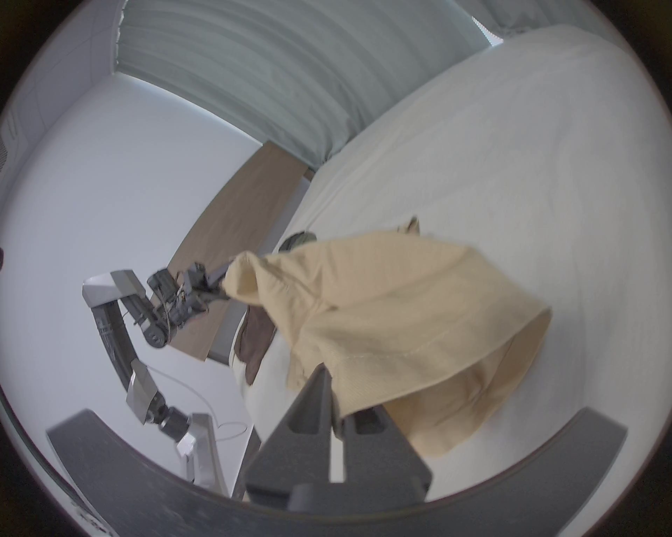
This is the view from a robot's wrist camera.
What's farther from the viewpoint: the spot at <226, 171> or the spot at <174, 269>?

the spot at <226, 171>

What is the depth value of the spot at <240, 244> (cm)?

96.8 cm

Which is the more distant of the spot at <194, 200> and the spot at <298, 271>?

the spot at <194, 200>

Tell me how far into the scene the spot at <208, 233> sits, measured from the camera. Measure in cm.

87.9 cm

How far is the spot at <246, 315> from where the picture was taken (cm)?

60.1 cm

